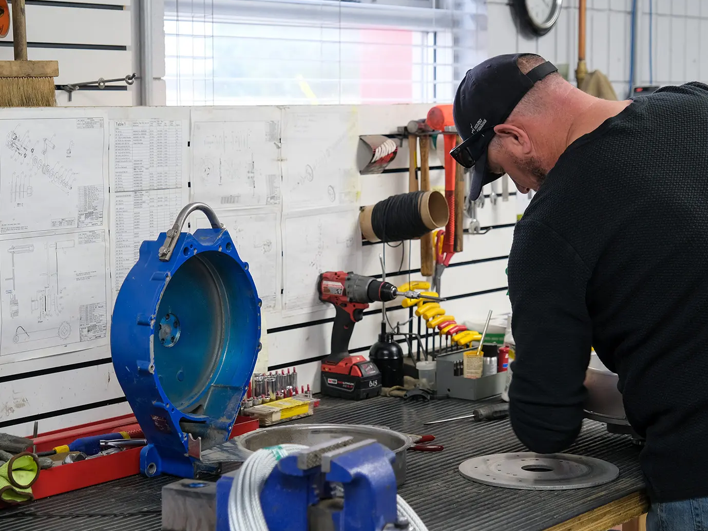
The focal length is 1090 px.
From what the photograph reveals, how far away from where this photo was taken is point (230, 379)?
7.04 feet

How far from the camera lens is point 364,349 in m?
2.87

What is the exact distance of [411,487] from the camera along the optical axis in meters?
1.89

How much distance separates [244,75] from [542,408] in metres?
1.43

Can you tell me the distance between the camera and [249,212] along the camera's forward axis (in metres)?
2.57

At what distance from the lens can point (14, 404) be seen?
215 centimetres

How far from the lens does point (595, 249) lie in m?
1.65

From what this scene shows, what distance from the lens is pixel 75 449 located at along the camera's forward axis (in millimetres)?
2055

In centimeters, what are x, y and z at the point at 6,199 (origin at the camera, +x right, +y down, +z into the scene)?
(-67, -13, 210)

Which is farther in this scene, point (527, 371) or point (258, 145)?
point (258, 145)

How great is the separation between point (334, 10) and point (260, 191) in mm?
763

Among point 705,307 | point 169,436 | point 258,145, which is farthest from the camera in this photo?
point 258,145

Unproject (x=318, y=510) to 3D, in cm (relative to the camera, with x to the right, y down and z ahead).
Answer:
(-4, 30, 133)

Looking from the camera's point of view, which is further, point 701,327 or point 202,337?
point 202,337

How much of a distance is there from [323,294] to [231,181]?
392 mm

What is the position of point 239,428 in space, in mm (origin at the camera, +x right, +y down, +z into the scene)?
(-232, 329, 2205)

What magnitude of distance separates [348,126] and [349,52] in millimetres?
424

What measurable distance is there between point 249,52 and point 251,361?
1.05m

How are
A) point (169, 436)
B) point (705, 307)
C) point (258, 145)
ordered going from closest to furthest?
1. point (705, 307)
2. point (169, 436)
3. point (258, 145)

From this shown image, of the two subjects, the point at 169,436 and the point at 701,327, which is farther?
the point at 169,436

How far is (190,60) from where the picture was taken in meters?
2.70

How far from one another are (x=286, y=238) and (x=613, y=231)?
116cm

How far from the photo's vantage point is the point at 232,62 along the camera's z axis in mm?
2833
